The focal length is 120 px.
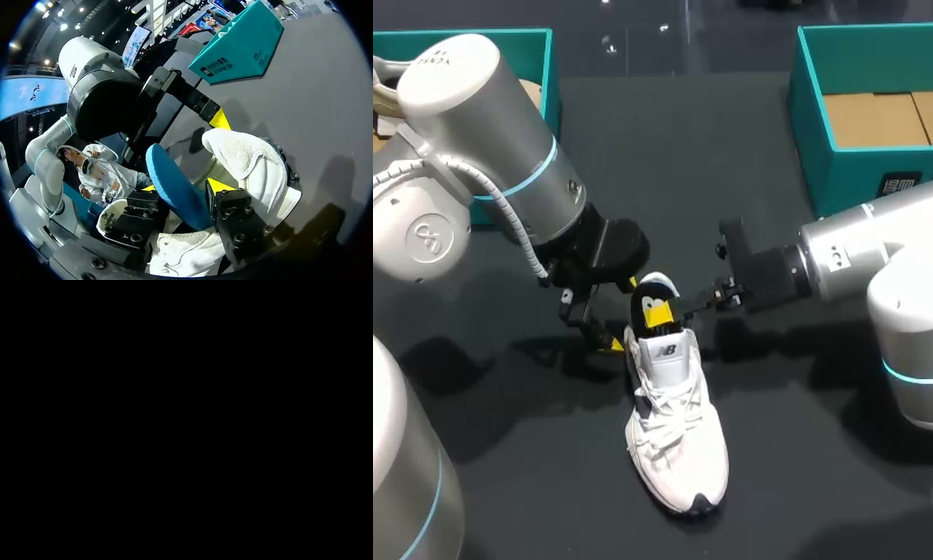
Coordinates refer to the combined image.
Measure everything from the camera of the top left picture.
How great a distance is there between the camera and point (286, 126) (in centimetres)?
14.9

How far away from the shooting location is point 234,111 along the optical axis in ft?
0.975

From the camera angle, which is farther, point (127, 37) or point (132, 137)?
point (127, 37)

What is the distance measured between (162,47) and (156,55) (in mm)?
233

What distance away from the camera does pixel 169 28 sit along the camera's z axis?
4217 millimetres

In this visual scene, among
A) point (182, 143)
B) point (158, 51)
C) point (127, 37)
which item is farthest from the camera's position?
point (127, 37)

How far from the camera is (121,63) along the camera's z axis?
15.4 cm

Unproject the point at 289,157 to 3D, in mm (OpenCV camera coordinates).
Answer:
(135, 31, 124)

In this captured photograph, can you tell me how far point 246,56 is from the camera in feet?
0.768

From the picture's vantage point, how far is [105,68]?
4.03 inches

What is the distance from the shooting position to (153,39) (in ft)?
13.893

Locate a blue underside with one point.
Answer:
(175, 187)

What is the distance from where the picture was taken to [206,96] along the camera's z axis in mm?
121

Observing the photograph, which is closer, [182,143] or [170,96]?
[182,143]

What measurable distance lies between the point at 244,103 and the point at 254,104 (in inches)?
1.47

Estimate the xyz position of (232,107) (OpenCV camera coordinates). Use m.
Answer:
(0.115, -0.073, 0.317)

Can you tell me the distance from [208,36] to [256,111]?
9.852ft

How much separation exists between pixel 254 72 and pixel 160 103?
232.0cm
